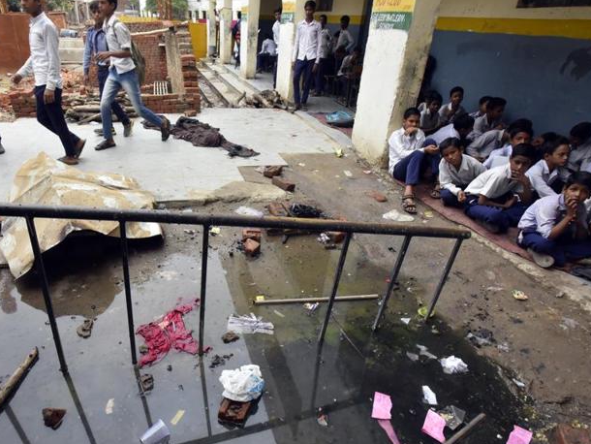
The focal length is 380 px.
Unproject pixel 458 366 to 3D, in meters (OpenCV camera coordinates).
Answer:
(1.04, 0.92, 2.37)

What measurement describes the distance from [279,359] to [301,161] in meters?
3.71

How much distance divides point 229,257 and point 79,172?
5.10 ft

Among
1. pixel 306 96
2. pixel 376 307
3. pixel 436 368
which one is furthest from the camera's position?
pixel 306 96

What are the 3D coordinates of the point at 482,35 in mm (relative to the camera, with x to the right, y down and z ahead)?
(2952, -2934, 5856)

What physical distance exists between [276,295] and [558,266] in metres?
2.67

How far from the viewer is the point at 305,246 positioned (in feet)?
11.6

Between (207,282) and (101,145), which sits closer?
(207,282)

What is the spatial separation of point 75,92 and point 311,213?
6899 mm

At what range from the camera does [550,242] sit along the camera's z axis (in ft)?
11.1

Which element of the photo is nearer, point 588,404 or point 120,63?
point 588,404

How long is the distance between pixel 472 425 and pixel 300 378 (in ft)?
3.11

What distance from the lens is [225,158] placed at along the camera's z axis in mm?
5304

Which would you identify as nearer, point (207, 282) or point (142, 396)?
point (142, 396)

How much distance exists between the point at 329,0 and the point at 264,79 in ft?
9.86

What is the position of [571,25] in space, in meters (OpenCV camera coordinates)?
(3.40, -2.42, 4.58)

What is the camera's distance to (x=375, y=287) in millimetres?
3087

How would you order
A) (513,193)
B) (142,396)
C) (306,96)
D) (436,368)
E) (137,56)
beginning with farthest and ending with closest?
(306,96) > (137,56) > (513,193) > (436,368) > (142,396)

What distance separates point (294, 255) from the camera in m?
3.39

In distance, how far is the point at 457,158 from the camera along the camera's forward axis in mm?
4302

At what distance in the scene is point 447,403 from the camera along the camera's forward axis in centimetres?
214

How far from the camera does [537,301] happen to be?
3073mm

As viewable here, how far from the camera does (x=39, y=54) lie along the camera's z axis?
13.1ft
